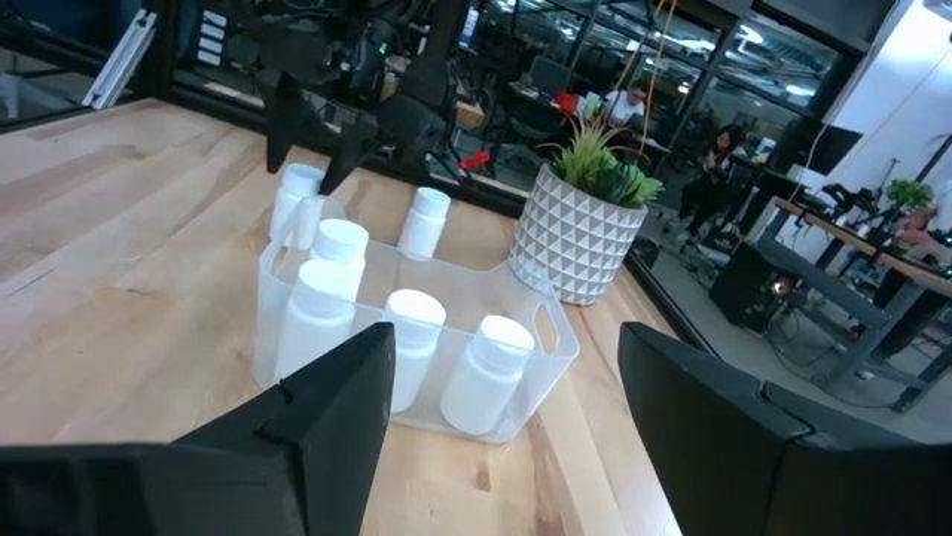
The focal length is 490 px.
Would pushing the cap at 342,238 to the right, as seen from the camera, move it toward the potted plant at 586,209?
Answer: Yes
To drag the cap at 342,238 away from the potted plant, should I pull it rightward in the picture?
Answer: No
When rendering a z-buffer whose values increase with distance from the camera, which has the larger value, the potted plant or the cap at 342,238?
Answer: The potted plant
